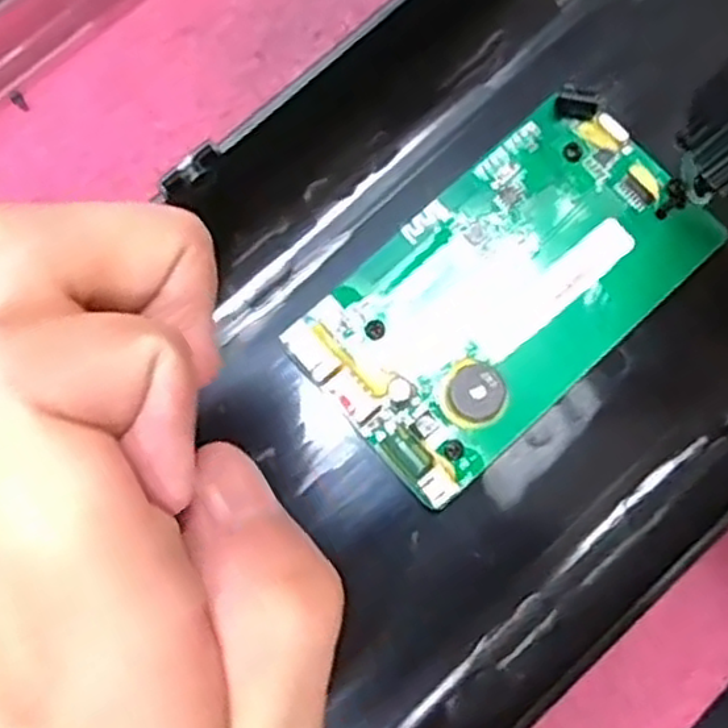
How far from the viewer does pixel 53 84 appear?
243mm

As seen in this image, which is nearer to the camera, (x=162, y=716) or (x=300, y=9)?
(x=162, y=716)

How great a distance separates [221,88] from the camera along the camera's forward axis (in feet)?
0.79

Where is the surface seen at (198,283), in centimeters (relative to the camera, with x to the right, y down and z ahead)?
(-2.5, -1.2, 12.8)

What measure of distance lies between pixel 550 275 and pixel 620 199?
28 mm

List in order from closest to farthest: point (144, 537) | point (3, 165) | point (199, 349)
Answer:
point (144, 537)
point (199, 349)
point (3, 165)

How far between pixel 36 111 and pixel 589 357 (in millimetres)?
168

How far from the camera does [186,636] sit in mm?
110

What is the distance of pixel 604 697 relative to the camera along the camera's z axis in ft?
0.69

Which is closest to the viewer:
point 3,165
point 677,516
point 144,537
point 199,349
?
point 144,537

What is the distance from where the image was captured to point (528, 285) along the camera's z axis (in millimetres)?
224

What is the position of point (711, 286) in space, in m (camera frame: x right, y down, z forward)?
(0.121, -0.027, 0.294)

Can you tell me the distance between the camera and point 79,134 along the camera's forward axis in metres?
0.24

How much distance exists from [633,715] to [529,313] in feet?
0.34

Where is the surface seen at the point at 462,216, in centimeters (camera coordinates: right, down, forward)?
(2.6, -3.9, 22.6)

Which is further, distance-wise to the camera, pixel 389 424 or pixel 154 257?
pixel 389 424

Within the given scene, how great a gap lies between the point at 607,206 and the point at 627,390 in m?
0.09

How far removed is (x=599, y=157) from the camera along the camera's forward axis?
0.744ft

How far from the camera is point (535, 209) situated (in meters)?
0.23

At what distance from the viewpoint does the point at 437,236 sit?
8.89 inches

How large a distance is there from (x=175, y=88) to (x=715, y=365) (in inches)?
7.87

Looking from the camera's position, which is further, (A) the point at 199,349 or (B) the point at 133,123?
(B) the point at 133,123
